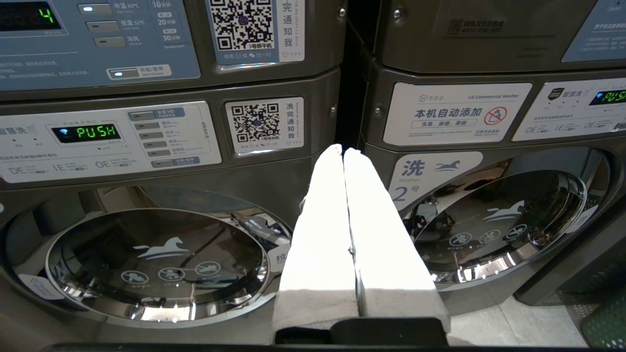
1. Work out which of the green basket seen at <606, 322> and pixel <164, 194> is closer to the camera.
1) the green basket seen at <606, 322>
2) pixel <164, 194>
2)
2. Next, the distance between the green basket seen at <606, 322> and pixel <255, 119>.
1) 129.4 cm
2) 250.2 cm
1)
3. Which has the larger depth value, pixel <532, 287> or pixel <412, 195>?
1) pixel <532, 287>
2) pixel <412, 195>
1)
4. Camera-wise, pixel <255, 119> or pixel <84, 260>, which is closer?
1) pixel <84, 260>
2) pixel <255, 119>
2)
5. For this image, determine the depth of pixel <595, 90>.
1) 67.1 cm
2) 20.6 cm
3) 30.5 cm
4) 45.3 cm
4)
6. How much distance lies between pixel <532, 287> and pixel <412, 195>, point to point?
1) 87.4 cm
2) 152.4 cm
1)
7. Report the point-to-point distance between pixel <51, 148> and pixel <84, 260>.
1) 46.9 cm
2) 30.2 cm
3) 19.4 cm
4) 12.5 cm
2)
